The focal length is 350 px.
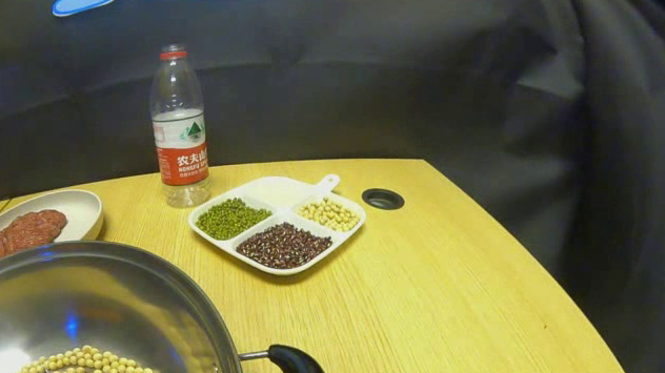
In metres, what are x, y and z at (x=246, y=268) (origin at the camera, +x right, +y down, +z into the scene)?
(-0.076, 0.082, 0.286)

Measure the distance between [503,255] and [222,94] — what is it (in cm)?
43.7

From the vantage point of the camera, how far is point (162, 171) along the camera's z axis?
372 millimetres

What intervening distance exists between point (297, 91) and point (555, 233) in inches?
23.61

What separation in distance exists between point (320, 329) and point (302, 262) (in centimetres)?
7.3

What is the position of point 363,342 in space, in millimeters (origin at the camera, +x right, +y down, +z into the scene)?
(26, 123, 217)

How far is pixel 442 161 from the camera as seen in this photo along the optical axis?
1.927 feet

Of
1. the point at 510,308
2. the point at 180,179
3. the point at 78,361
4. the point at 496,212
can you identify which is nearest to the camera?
the point at 78,361

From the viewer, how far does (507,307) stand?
26.4 centimetres

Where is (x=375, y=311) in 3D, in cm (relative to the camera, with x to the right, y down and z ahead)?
(3.6, 10.9, 24.8)

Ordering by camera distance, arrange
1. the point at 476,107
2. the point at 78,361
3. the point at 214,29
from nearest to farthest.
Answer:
the point at 78,361 → the point at 214,29 → the point at 476,107

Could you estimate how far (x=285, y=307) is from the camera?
0.800 feet

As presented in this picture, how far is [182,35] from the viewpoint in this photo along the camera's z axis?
413 mm

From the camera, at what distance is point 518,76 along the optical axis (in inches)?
20.89

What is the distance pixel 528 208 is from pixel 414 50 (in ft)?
1.319

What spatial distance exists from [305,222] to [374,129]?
27.0cm

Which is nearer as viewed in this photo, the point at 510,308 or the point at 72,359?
the point at 72,359

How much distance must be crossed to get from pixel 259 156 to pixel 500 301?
40.1 cm

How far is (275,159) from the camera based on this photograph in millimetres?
526

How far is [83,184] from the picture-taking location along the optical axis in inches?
17.61

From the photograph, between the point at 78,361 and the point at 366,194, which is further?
the point at 366,194

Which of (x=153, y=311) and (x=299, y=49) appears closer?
(x=153, y=311)

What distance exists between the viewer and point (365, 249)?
1.076 feet
